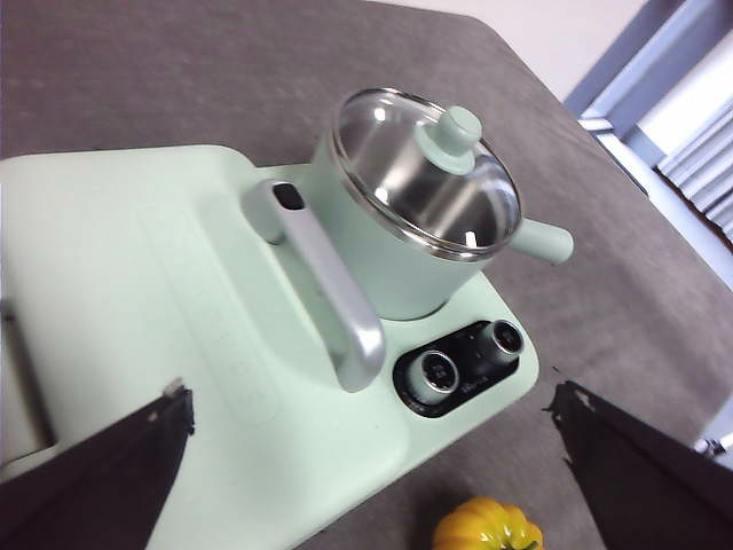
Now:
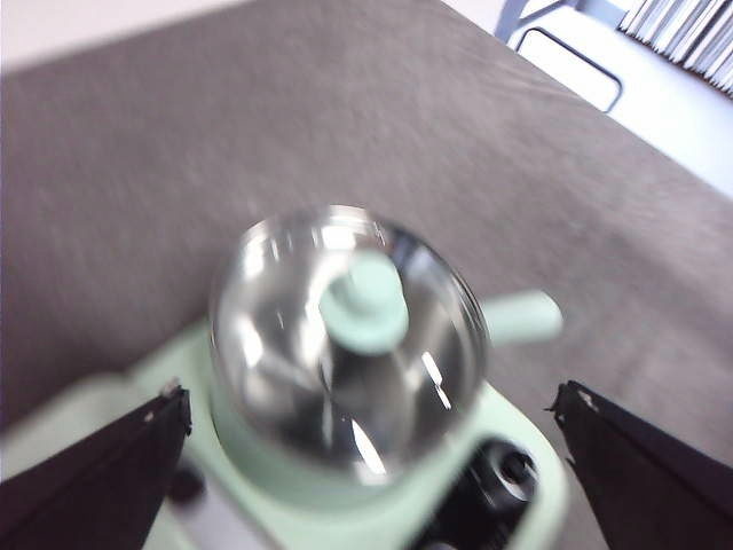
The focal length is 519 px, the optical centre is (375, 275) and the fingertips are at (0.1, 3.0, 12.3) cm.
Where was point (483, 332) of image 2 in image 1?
[518, 211]
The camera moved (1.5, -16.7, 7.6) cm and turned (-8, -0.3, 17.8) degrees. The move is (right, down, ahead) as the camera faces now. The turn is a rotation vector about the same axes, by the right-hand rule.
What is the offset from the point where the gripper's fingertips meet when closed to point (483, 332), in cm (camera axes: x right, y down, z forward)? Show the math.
In image 1: (518, 211)
Lens distortion: small
Corrected for the turn = (518, 211) rotated by (8, 0.3, -17.8) degrees = (487, 94)
Disparity in y = 94 - 332 = -238 px
Pixels from centre = 94 - 275 = -181 px
Depth = (focal length · move down - pixels from centre · move ahead) / disparity = (519 · (-16.7) - (-181) · 7.6) / (-238) = (-8667.3 - (-1375.6)) / (-238) = -7291.7 / (-238) = 30.6 cm
Right of the camera = (x - centre x) · depth / focal length = (483 - 375) · 30.6 / 519 = 6.4 cm
Down from the camera = (y - centre y) · depth / focal length = (332 - 275) · 30.6 / 519 = 3.4 cm
Offset = (right, down, depth) - fingertips = (6.4, 3.4, 30.6) - (0.1, 3.0, 12.3) = (6.3, 0.4, 18.3) cm
Between the fingers? no
